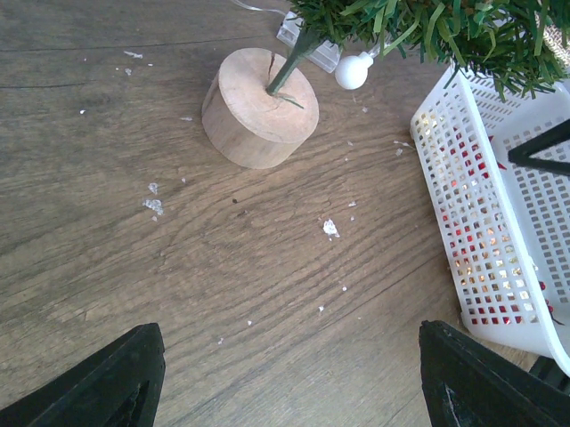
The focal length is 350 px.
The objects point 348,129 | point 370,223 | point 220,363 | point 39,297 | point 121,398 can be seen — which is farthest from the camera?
point 348,129

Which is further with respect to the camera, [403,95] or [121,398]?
[403,95]

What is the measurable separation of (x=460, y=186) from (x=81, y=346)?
1.176 ft

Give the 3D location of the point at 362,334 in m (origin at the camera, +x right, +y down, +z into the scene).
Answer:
(0.068, 0.108, 0.319)

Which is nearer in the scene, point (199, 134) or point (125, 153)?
point (125, 153)

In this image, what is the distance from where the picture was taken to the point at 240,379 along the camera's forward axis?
10.01 inches

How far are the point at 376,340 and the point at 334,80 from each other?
29.4cm

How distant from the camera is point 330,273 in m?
0.323

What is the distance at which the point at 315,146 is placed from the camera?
366 mm

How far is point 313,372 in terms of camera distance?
284 mm

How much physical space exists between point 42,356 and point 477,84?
492 mm

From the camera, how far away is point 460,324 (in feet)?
1.261

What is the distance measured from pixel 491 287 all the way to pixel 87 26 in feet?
1.403

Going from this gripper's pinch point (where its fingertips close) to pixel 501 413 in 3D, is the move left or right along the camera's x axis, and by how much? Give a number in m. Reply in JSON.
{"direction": "right", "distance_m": 0.036}

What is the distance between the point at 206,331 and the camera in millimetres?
254

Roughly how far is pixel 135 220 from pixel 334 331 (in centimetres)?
18.8

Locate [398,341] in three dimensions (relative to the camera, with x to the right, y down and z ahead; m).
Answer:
(0.107, 0.121, 0.336)

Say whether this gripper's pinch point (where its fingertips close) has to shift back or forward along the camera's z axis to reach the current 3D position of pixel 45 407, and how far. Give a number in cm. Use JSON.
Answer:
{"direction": "back", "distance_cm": 4.0}

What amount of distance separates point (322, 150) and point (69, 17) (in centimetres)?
25.0

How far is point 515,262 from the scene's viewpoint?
0.302 m

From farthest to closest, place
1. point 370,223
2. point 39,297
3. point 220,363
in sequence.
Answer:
point 370,223, point 220,363, point 39,297

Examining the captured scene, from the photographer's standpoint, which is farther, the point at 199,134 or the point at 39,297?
the point at 199,134

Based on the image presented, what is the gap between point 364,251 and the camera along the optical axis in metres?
0.352

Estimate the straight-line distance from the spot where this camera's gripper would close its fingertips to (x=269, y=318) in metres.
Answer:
0.192

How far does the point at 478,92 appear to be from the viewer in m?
0.433

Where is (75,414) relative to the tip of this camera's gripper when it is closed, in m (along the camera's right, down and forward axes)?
(-0.036, -0.002, -0.037)

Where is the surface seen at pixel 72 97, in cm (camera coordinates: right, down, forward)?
(-16.4, -9.0, 26.2)
